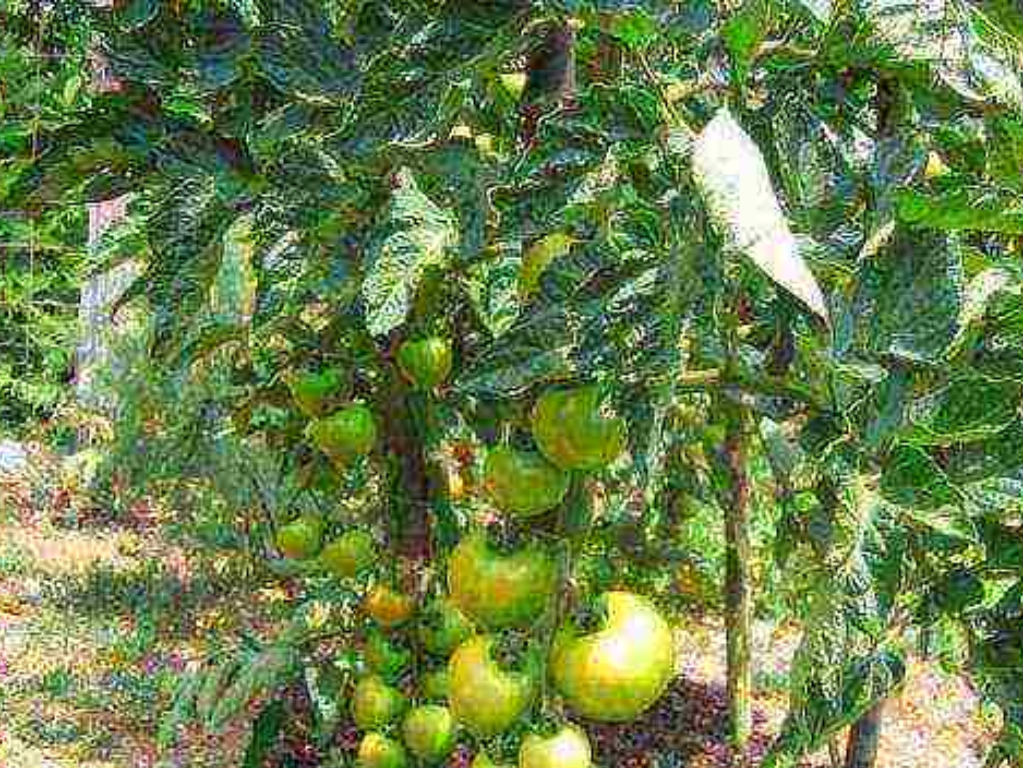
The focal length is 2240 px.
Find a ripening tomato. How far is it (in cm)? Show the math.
Location: (616, 660)
Edges: (572, 708), (657, 612)
Size in the image = sqrt((657 - 572)^2 + (708 - 612)^2) = 128 px
Actual size ≈ 7.2 cm
Depth = focal length * actual size / size in the image = 2240 * 7.2 / 128 = 126.0 cm
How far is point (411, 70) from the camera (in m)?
1.11
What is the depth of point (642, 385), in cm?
111.1
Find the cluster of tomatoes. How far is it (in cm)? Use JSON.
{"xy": [491, 627], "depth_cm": 129.7}
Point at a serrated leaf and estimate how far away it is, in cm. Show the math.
Location: (751, 208)
Edges: (705, 127), (825, 319)
Size in the image = sqrt((825 - 705)^2 + (319 - 127)^2) = 226 px
Actual size ≈ 10.0 cm
Depth = focal length * actual size / size in the image = 2240 * 10.0 / 226 = 99.1 cm
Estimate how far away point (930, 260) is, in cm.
111.1
